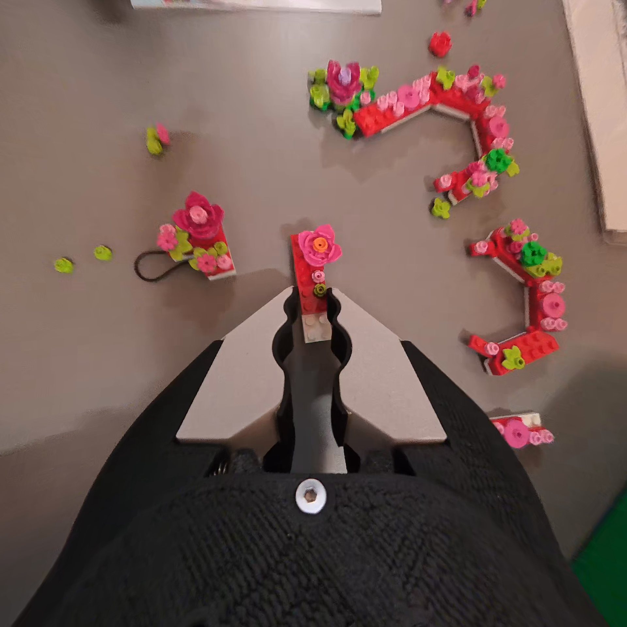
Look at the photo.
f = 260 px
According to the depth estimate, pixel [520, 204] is 7.5 inches from the camera.
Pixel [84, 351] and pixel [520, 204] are 11.6 inches apart.
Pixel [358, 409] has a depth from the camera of 2.8 inches.
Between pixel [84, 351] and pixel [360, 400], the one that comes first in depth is pixel [360, 400].
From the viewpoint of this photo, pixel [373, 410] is 2.8 inches away.
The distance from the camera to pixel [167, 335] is 5.9 inches.
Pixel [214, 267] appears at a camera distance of 5.5 inches.
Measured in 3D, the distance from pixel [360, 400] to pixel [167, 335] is 4.8 inches.
